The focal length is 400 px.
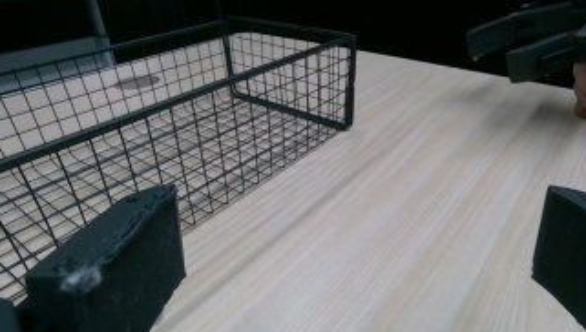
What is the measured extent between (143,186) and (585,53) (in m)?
0.312

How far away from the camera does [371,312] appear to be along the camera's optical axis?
177 millimetres

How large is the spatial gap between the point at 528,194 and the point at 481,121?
4.45 inches

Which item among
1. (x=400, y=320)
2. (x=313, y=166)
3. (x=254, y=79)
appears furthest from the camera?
(x=254, y=79)

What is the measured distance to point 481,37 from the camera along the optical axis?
340mm

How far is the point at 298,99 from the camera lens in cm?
40.1

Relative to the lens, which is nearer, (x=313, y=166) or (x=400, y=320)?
(x=400, y=320)

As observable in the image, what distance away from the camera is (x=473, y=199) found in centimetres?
24.3

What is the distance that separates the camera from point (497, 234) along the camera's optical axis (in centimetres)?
21.5

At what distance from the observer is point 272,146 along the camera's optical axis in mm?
316

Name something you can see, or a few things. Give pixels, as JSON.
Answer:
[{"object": "basket", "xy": [145, 121]}]

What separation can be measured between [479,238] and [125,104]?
1.170 ft

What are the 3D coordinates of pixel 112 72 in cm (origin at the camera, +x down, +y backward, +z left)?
(-11.7, -51.4, 22.4)

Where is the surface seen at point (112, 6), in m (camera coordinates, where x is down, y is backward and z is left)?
(-0.863, -2.235, 0.972)

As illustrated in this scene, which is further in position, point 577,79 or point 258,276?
point 577,79

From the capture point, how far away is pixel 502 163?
0.278 m

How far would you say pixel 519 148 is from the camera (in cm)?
29.5

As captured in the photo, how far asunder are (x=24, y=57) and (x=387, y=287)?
2047mm
